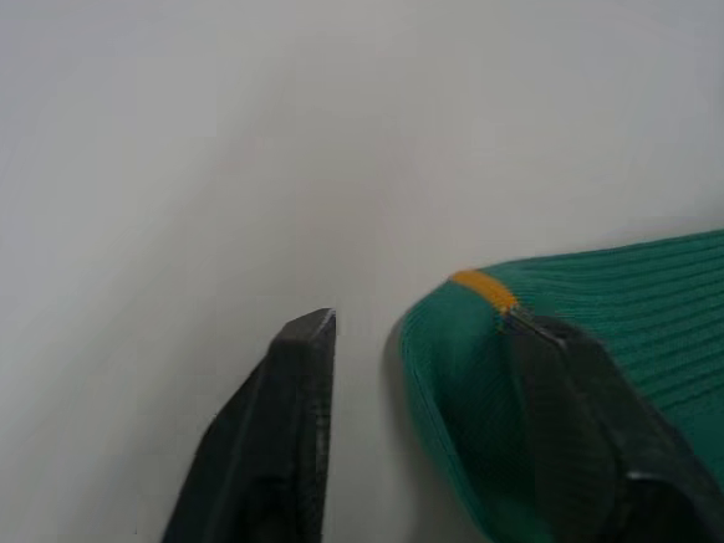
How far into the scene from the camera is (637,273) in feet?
0.372

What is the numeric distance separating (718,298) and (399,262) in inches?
3.00

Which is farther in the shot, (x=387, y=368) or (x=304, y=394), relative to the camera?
(x=387, y=368)

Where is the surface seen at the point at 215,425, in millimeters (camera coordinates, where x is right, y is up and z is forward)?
(-20, -21, 67)

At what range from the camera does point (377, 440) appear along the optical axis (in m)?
0.108

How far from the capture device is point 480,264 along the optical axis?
0.136 metres

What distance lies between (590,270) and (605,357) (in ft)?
0.162

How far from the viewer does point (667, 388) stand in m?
0.100

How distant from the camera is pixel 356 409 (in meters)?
0.112

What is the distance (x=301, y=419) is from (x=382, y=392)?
0.052 metres

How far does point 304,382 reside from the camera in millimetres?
69

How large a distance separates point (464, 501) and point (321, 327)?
0.041 m

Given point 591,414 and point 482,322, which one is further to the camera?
point 482,322

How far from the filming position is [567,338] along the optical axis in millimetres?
74

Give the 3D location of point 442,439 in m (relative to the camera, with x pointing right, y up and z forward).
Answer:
(0.015, -0.032, 0.091)

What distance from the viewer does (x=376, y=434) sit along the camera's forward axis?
0.109 meters

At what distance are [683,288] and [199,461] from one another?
0.359 ft

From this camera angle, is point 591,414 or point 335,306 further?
point 335,306

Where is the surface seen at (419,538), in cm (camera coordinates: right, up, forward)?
(1.2, -5.4, 9.8)

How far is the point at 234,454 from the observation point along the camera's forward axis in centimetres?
6.1
